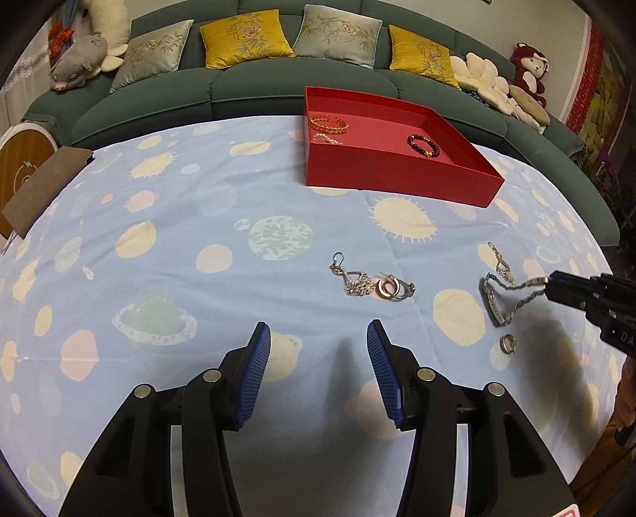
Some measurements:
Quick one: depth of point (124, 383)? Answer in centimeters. 10.9 cm
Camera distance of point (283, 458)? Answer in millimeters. 103 mm
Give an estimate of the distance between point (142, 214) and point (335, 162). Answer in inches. 7.8 in
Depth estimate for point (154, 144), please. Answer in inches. 11.1 in
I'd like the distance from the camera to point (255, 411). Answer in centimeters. 11.8 cm
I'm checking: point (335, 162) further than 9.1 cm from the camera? yes
